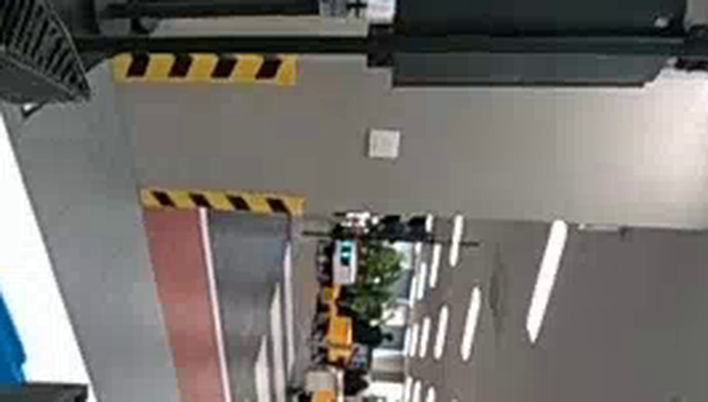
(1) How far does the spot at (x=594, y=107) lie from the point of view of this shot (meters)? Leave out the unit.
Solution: 2.396
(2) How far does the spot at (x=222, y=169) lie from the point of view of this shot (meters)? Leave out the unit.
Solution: 2.604
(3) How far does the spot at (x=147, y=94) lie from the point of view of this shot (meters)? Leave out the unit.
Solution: 2.448
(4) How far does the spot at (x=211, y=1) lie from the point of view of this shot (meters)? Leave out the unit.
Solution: 2.343
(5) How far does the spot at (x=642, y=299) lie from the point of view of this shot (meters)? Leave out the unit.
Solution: 3.381
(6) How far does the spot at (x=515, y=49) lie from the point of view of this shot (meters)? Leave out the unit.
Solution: 1.561
